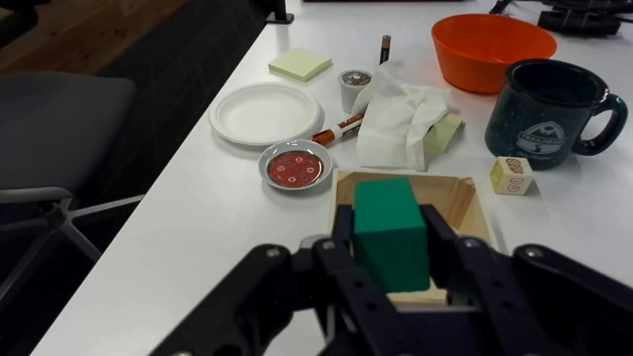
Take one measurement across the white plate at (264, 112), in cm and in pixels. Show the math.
Real size: about 15.1 cm
Opposite edges: (210, 124), (320, 104)
Apparent size = sqrt((320 - 210)^2 + (124 - 104)^2) = 112 px
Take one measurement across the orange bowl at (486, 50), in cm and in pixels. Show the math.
Real size: about 15.8 cm
Opposite edges: (436, 52), (550, 57)
Apparent size = sqrt((550 - 436)^2 + (57 - 52)^2) = 114 px
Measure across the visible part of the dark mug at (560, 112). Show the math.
Real size: about 12.4 cm
Opposite edges: (540, 170), (577, 65)
Apparent size = sqrt((577 - 540)^2 + (170 - 65)^2) = 111 px
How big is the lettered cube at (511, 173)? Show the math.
Real size: about 4.0 cm
Opposite edges: (510, 194), (512, 158)
Apparent size = sqrt((512 - 510)^2 + (194 - 158)^2) = 36 px
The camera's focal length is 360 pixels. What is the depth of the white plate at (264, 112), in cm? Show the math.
Depth = focal length * real size / apparent size = 360 * 15.1 / 112 = 48.5 cm
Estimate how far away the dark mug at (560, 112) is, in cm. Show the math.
Depth = focal length * real size / apparent size = 360 * 12.4 / 111 = 40.2 cm
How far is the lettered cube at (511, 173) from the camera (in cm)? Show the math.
Depth = focal length * real size / apparent size = 360 * 4.0 / 36 = 40.0 cm
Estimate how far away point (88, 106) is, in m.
0.931
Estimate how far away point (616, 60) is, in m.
0.603
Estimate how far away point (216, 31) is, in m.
2.563
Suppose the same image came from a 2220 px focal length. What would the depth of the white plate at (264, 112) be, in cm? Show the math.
Depth = focal length * real size / apparent size = 2220 * 15.1 / 112 = 299.3 cm
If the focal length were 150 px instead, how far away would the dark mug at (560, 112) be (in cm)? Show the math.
Depth = focal length * real size / apparent size = 150 * 12.4 / 111 = 16.8 cm
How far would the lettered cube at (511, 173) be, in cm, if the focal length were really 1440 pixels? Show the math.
Depth = focal length * real size / apparent size = 1440 * 4.0 / 36 = 160.0 cm
